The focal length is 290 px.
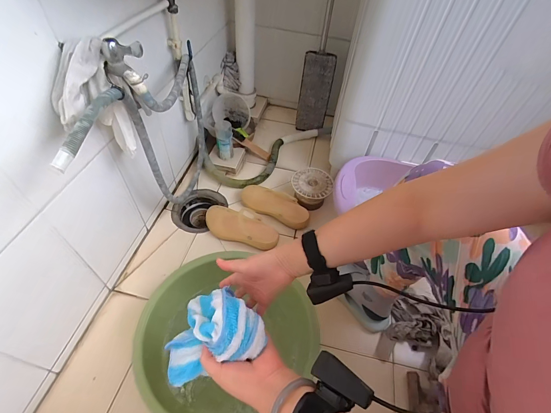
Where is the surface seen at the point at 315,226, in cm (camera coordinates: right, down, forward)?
(13.8, 7.0, 99.8)

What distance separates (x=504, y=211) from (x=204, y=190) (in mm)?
890

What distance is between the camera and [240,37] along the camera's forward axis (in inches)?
47.40

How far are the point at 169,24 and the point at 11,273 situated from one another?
665mm

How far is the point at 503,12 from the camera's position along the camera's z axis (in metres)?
0.63

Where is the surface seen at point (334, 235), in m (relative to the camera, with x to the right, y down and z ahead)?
(0.086, 0.043, 0.418)

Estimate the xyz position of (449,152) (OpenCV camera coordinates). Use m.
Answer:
(0.519, -0.162, 0.860)

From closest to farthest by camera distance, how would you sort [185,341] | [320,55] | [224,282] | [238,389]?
[238,389] < [185,341] < [224,282] < [320,55]

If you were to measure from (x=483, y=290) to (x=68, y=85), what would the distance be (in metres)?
0.70

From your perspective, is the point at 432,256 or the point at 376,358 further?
the point at 376,358

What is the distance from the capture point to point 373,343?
0.74m

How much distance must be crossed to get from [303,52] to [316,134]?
38.6cm

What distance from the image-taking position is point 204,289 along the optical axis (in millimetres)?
707

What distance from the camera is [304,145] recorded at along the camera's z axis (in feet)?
4.12

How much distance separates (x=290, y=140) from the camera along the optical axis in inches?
49.47

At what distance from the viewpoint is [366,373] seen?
2.218ft

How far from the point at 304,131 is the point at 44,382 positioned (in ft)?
3.77

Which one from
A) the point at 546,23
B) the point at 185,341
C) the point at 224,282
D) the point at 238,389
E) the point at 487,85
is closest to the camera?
the point at 238,389

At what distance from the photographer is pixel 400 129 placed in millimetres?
855

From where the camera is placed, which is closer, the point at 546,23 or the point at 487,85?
the point at 546,23

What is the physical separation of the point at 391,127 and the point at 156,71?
700 mm

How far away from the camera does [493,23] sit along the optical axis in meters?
0.65

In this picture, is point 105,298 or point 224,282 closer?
point 224,282
